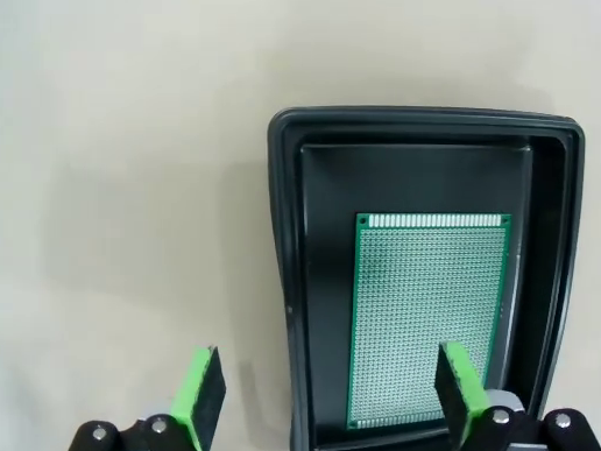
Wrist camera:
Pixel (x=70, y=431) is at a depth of 19.8 cm.
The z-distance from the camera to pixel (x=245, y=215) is 18.3 cm.
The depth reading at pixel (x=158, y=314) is 18.8 cm.
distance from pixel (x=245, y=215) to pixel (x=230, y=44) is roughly 7.4 cm
